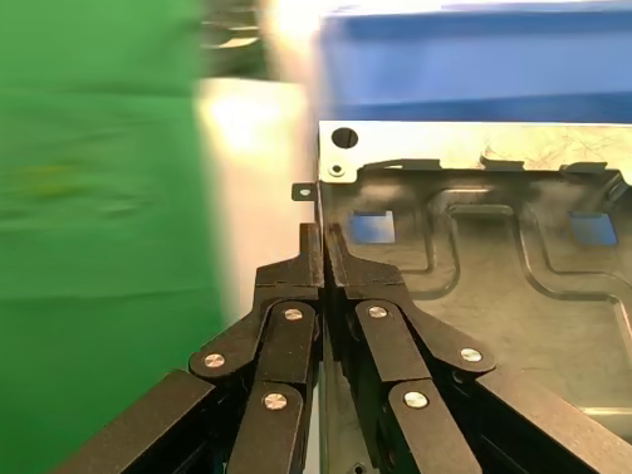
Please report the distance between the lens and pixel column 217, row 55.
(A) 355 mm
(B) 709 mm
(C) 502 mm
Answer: (B) 709 mm
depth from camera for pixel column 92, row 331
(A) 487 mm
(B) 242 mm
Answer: (A) 487 mm
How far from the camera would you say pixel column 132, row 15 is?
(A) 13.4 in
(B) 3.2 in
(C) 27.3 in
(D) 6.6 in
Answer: (C) 27.3 in
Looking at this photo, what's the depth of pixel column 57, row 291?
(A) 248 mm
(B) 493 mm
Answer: (B) 493 mm
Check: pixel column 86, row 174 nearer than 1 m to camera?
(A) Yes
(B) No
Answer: (A) Yes
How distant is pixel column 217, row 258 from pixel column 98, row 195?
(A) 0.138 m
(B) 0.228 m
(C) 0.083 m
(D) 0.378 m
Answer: (A) 0.138 m
